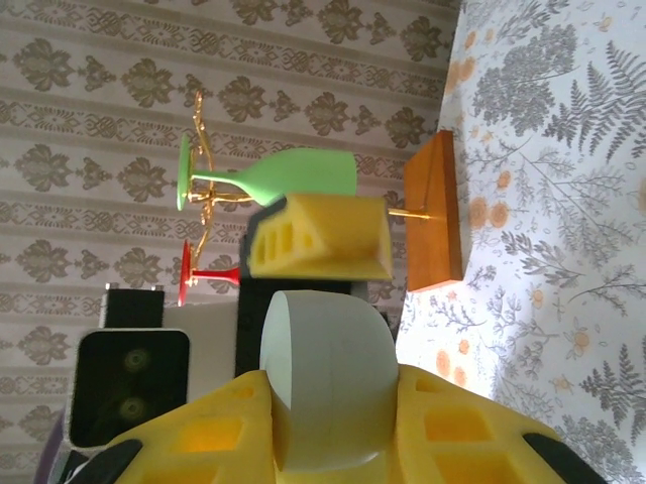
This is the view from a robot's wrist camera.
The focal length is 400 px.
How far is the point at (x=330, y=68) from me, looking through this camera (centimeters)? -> 62.1 centimeters.
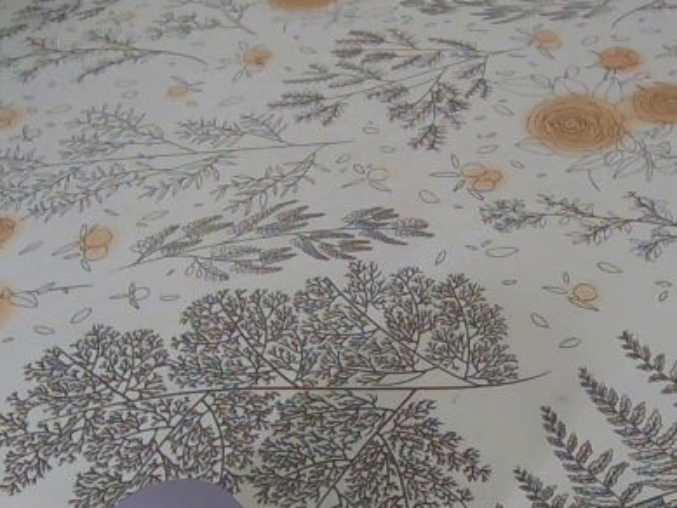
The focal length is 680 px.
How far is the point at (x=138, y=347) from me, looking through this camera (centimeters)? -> 22.2 centimeters.
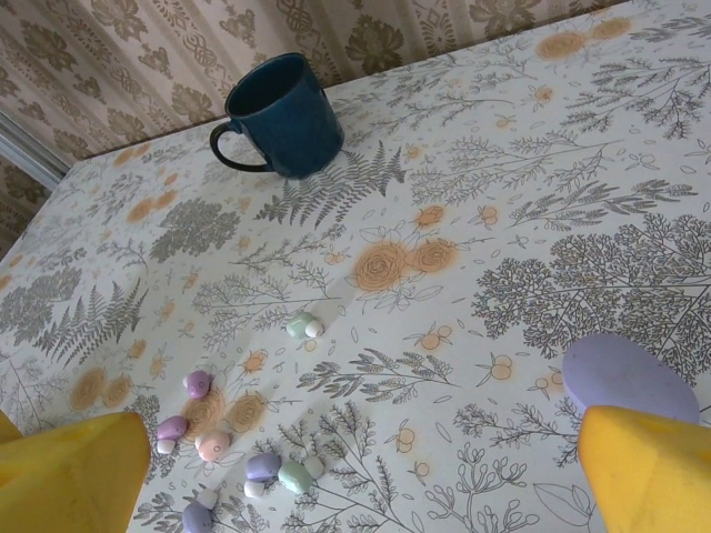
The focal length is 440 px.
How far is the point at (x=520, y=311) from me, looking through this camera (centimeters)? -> 26.5 centimeters.
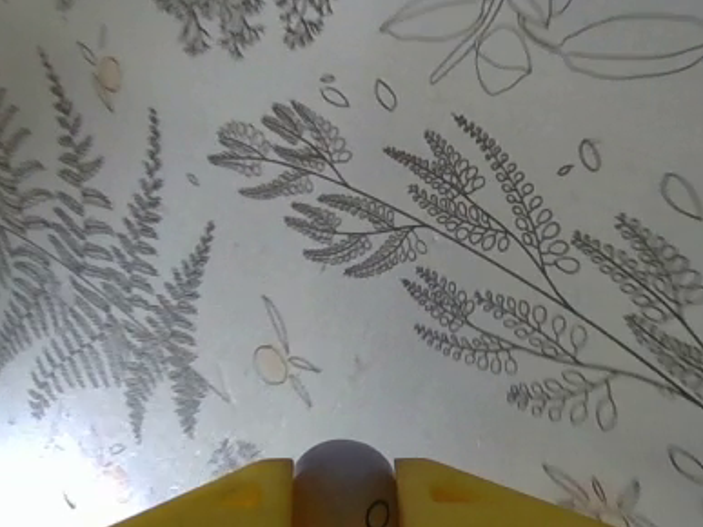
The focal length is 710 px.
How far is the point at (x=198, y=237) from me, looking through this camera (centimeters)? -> 14.7 centimeters.
